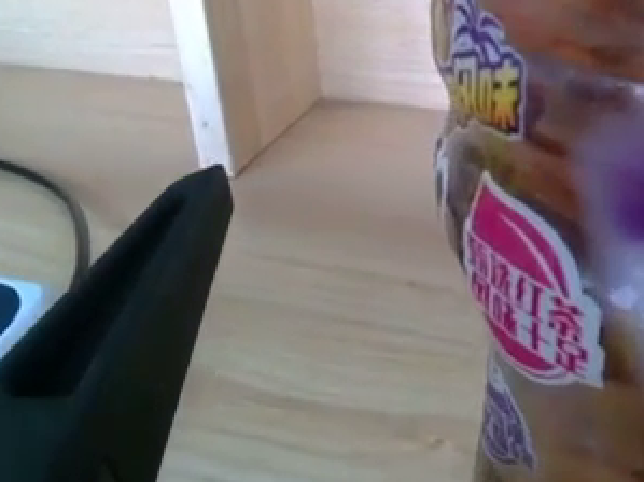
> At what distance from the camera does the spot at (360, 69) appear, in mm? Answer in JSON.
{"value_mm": 401}
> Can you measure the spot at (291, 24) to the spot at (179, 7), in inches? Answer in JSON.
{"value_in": 3.1}
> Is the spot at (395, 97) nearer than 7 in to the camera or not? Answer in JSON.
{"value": false}
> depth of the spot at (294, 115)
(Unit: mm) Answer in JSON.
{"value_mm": 396}
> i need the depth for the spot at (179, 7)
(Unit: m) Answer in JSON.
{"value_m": 0.321}
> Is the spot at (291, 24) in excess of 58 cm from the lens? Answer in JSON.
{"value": false}
